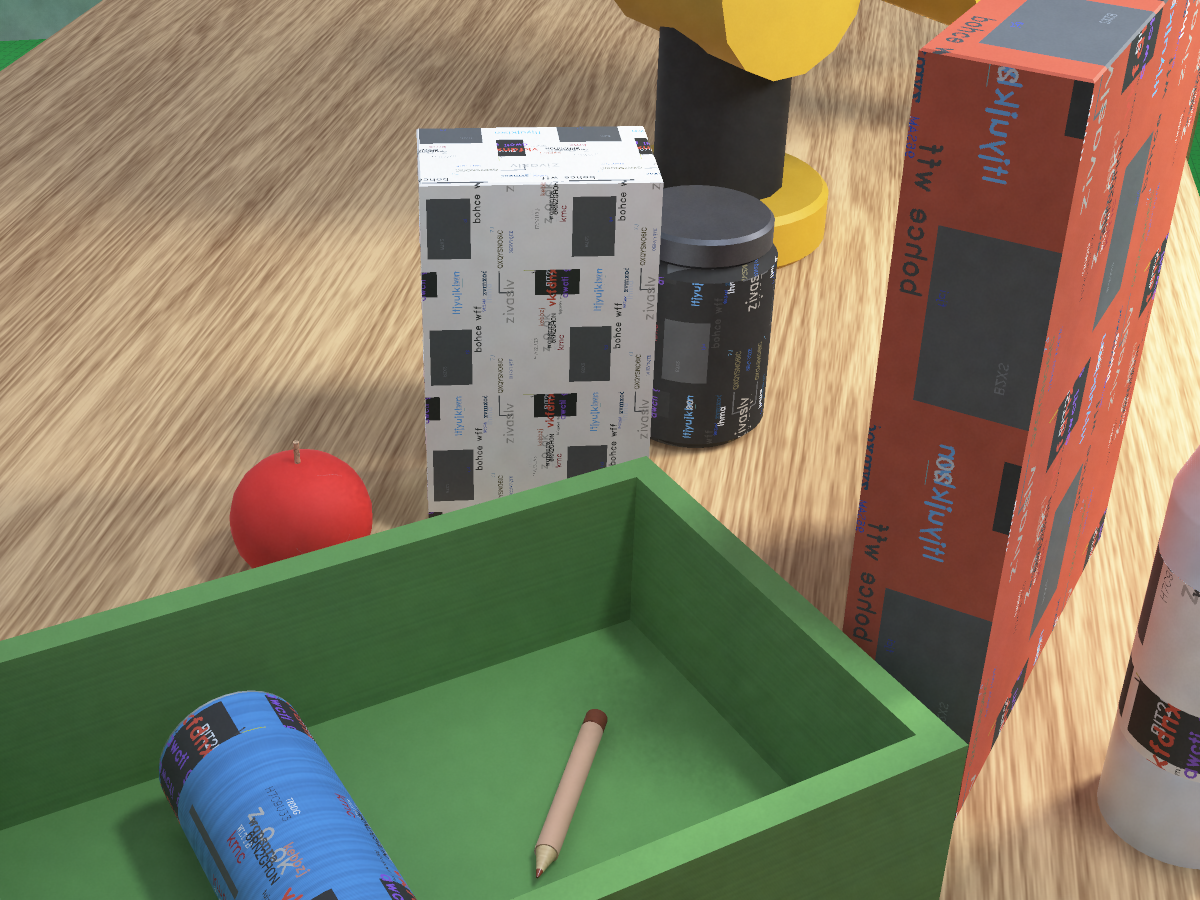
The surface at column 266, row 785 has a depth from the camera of 0.548 meters.
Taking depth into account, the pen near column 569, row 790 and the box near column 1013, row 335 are 0.231 meters apart.
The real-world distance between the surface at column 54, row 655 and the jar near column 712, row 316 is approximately 0.352 meters.
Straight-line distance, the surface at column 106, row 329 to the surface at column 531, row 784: 0.435 meters.
